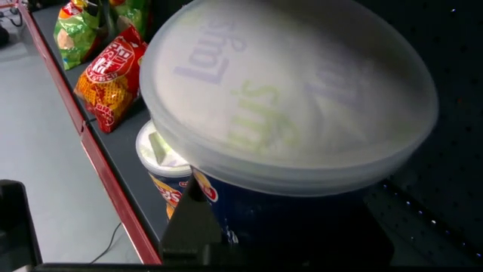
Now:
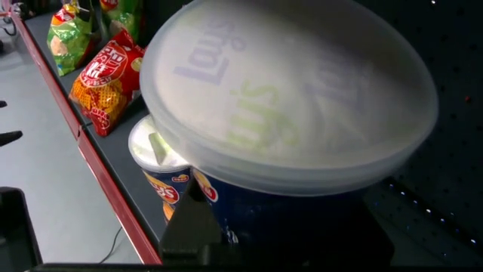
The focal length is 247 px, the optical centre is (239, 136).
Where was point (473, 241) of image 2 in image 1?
[479, 255]
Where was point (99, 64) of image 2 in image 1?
[105, 60]
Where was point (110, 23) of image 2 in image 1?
[117, 18]
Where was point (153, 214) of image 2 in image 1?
[154, 213]
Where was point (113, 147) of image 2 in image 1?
[116, 144]
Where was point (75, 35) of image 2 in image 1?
[82, 29]
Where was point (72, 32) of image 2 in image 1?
[79, 26]
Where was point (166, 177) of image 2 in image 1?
[173, 181]
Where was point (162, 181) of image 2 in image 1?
[168, 185]
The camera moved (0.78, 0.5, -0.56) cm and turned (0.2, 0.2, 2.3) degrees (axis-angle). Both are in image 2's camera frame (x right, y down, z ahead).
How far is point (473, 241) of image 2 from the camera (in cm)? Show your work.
In image 1: (479, 255)
Lens distortion: small
Corrected for the turn = (479, 255) rotated by (-0.2, -0.2, -2.3) degrees = (482, 246)
Disparity in x = 482 - 473 = 9 px, too small to triangulate
Estimated depth ≈ 32.0 cm
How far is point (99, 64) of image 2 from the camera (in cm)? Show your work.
In image 1: (105, 60)
Lens distortion: small
Corrected for the turn = (105, 60) rotated by (-0.2, -0.2, -2.3) degrees = (101, 66)
Disparity in x = 101 - 99 = 2 px, too small to triangulate
Estimated depth ≈ 48.6 cm
